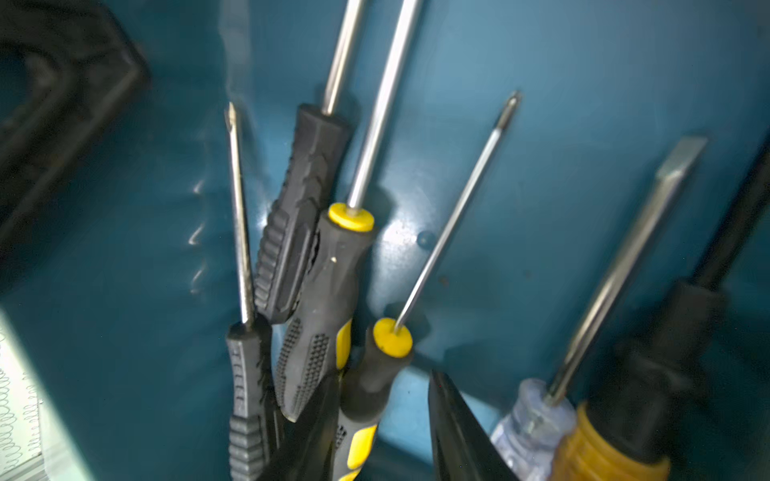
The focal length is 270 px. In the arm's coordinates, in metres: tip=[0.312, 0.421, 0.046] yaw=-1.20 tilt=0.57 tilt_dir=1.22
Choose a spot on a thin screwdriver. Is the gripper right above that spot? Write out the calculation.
Thin screwdriver: pixel (392, 338)
Going straight down, the gripper lands at: (382, 390)
Gap right in the picture ~ 0.004 m
Gap up in the picture ~ 0.018 m
Picture right, in the arm's axes = (cos(yaw), sin(yaw)) = (cos(-1.20), sin(-1.20)) = (0.362, -0.932)
Picture up, in the arm's axes = (-sin(yaw), cos(yaw)) = (0.932, 0.362)
Move = gap right * picture right + gap up * picture up = 0.004 * (0.362, -0.932) + 0.018 * (0.932, 0.362) = (0.018, 0.003) m
New position = tip + move = (0.312, 0.421) + (0.018, 0.003) = (0.330, 0.424) m
Distance to move = sqrt(0.018**2 + 0.003**2) = 0.018 m
Lined up (within 0.02 m)? 0.018 < 0.02, so yes
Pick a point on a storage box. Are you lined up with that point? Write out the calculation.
Storage box: pixel (562, 124)
Going straight down, the gripper lands at: (382, 390)
Gap right in the picture ~ 0.049 m
Gap up in the picture ~ 0.079 m
Picture right, in the arm's axes = (cos(yaw), sin(yaw)) = (cos(-1.20), sin(-1.20)) = (0.362, -0.932)
Picture up, in the arm's axes = (-sin(yaw), cos(yaw)) = (0.932, 0.362)
Move = gap right * picture right + gap up * picture up = 0.049 * (0.362, -0.932) + 0.079 * (0.932, 0.362) = (0.091, -0.017) m
New position = tip + move = (0.312, 0.421) + (0.091, -0.017) = (0.403, 0.404) m
Distance to move = sqrt(0.091**2 + (-0.017)**2) = 0.093 m
Lined up (within 0.02 m)? 0.093 >= 0.02, so no
